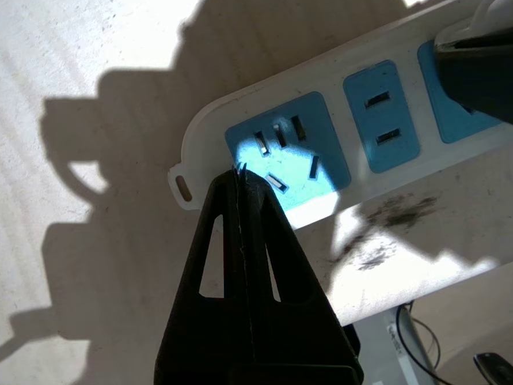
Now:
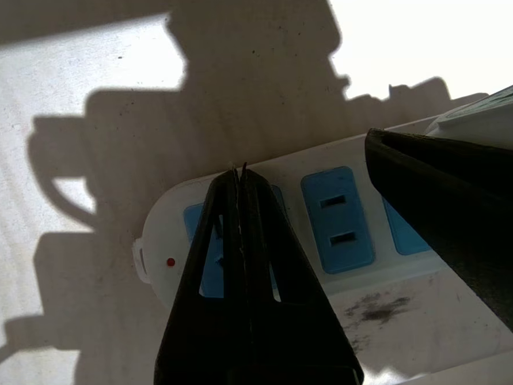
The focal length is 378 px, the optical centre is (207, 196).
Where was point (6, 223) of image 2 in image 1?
[1, 161]
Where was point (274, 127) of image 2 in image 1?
[271, 23]
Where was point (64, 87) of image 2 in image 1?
[39, 6]
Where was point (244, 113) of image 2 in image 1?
[236, 12]
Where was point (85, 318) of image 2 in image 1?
[96, 251]
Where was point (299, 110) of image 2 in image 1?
[296, 1]
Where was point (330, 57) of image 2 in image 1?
out of view
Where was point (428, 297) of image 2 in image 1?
[456, 194]
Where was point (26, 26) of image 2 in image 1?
out of view
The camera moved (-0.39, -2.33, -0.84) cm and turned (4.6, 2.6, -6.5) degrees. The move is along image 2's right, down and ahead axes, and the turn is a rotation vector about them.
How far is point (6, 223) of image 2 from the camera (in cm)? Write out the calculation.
Same point in image 1: (1, 161)
Lens distortion: small
Without the rotation = (1, 161) rotated by (-4.6, -2.6, 6.5) degrees = (-17, 166)
Shift in y = 166 − 223 = -57 px
Pixels from centre = 166 − 196 = -30 px
Depth = (focal length × move down − pixels from centre × move ahead) ÷ shift = (378 × (-2.33) − (-30) × (-0.84)) ÷ (-57) = (-880.74 − 25.2) ÷ (-57) = -905.94 ÷ (-57) = 15.9 cm
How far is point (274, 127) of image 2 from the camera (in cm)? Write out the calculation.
Same point in image 1: (271, 23)
Lens distortion: small
Without the rotation = (271, 23) rotated by (-4.6, -2.6, 6.5) degrees = (268, 67)
Shift in y = 67 − 127 = -60 px
Pixels from centre = 67 − 196 = -129 px
Depth = (focal length × move down − pixels from centre × move ahead) ÷ shift = (378 × (-2.33) − (-129) × (-0.84)) ÷ (-60) = (-880.74 − 108.36) ÷ (-60) = -989.1 ÷ (-60) = 16.5 cm
